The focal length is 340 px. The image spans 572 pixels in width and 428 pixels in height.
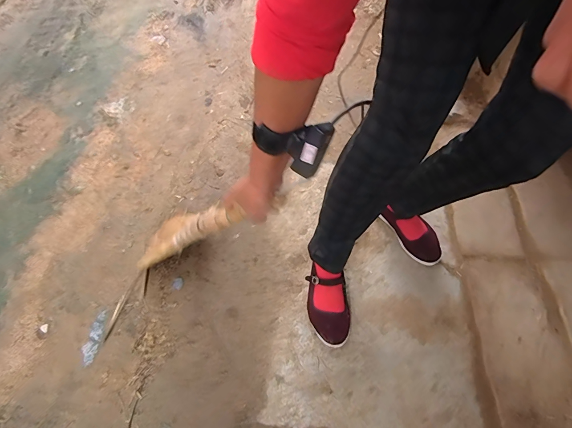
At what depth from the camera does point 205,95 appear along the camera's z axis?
1198 mm

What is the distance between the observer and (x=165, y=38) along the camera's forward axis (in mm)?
1401

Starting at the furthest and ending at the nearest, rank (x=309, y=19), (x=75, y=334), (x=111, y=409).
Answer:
(x=75, y=334), (x=111, y=409), (x=309, y=19)

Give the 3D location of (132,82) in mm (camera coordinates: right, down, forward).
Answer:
(-563, -484, 1248)

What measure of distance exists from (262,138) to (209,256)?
1.786ft

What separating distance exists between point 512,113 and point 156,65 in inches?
48.90

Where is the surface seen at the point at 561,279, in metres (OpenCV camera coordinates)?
(0.687, 0.163, 0.840)

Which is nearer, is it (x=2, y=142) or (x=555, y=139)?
(x=555, y=139)

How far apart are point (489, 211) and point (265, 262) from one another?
0.628 meters

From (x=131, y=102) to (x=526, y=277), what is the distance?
1313 millimetres

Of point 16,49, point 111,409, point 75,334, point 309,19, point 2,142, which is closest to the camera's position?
point 309,19

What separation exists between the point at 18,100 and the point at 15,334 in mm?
850

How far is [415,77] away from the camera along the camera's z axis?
42.8cm

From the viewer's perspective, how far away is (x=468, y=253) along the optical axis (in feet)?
2.838

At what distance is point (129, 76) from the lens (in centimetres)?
126.9

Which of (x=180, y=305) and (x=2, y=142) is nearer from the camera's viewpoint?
(x=180, y=305)

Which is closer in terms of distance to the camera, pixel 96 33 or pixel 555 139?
pixel 555 139

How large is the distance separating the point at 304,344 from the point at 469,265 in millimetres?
459

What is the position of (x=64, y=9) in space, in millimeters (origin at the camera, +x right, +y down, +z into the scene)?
(-973, -898, 1490)

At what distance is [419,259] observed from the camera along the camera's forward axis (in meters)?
0.851

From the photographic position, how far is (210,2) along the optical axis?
153.5cm

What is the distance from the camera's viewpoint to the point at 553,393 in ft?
2.297

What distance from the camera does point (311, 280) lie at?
78.5 cm
